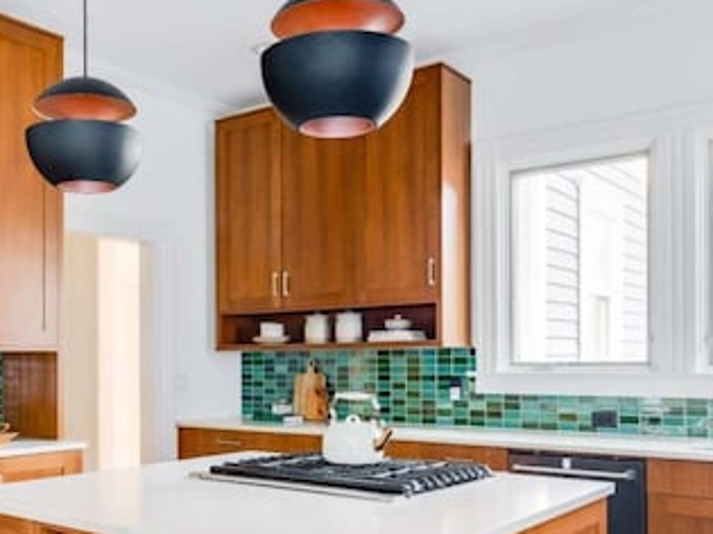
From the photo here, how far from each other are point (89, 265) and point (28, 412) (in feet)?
6.33

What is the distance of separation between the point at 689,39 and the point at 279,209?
211cm

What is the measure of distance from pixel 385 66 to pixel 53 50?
2585 millimetres

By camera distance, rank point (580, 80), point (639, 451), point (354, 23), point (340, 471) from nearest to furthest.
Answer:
point (354, 23), point (340, 471), point (639, 451), point (580, 80)

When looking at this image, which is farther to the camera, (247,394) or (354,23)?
(247,394)

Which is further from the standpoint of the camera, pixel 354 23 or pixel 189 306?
pixel 189 306

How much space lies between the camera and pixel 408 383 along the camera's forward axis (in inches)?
185

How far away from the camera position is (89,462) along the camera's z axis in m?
5.42

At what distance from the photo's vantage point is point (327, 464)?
2.46 metres

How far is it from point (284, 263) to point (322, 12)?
319cm

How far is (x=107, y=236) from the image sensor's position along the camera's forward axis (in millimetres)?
4498

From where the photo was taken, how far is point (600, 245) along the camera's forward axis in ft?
14.4

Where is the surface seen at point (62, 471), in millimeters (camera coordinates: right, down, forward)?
(-1266, 880, 3536)

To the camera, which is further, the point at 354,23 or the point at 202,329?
the point at 202,329

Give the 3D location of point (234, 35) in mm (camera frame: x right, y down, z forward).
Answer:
(-593, -1099, 4196)

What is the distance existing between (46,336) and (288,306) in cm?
148

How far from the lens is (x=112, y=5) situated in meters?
3.79

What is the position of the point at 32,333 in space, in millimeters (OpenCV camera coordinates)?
(-1420, 288, 3635)

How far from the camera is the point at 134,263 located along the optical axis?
560 centimetres

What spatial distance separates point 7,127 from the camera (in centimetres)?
358

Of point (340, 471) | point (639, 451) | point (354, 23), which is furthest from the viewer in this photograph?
point (639, 451)

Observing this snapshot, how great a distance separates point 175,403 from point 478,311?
1.76 m

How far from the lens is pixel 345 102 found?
1708mm
